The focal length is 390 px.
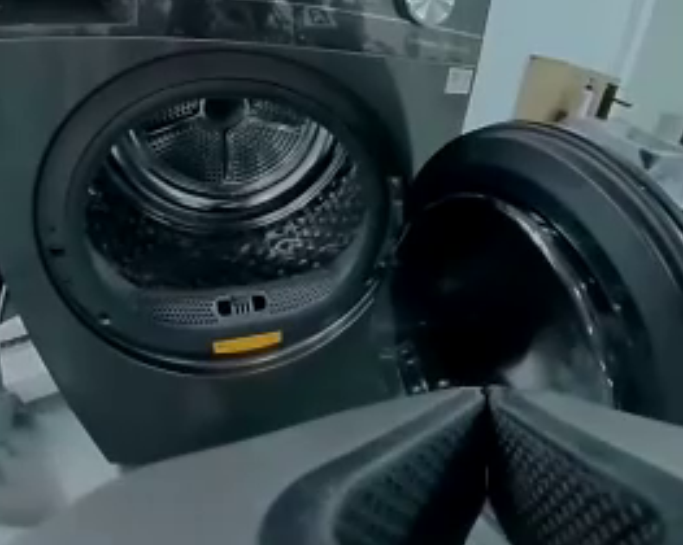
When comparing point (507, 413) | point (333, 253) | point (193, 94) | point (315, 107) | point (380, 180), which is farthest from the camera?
point (333, 253)

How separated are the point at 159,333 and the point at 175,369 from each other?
2.57 inches

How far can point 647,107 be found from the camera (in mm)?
1880

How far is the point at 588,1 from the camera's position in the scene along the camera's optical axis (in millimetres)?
1171

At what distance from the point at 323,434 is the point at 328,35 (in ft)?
1.328

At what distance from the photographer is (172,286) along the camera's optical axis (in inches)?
24.75

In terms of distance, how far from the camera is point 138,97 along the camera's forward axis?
0.385 m

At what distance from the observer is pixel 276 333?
680 mm

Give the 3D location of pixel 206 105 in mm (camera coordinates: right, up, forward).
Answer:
(-182, 204, 493)

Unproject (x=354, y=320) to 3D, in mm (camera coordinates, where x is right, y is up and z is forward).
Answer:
(21, -83, 704)

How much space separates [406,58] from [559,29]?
1.346 meters

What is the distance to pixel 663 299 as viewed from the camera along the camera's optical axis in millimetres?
154

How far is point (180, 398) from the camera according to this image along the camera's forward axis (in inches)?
27.01

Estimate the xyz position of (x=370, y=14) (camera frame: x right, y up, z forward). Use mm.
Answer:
(16, 278, 378)

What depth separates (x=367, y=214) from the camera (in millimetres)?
607

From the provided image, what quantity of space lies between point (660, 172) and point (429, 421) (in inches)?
63.25

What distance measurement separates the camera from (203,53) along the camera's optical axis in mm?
366

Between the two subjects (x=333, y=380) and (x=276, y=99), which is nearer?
(x=276, y=99)

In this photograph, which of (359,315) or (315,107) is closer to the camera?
(315,107)

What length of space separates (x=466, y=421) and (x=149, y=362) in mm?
628

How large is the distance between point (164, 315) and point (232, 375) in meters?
0.143

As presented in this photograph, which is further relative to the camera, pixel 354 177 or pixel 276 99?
pixel 354 177

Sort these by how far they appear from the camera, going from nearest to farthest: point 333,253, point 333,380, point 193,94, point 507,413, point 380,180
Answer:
point 507,413 → point 193,94 → point 380,180 → point 333,253 → point 333,380
